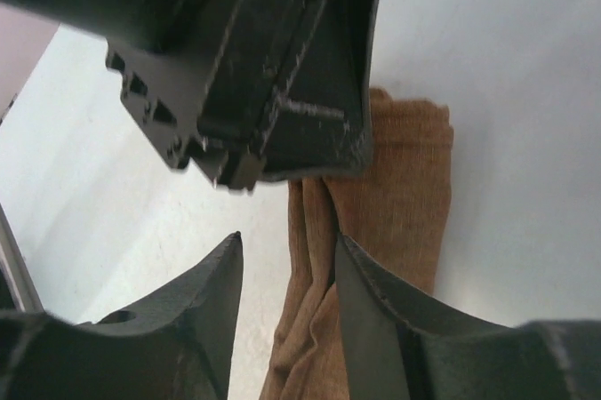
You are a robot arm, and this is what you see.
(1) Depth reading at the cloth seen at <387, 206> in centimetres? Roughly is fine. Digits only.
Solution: 18
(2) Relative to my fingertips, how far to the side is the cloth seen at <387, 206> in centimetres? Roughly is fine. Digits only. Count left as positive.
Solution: -5
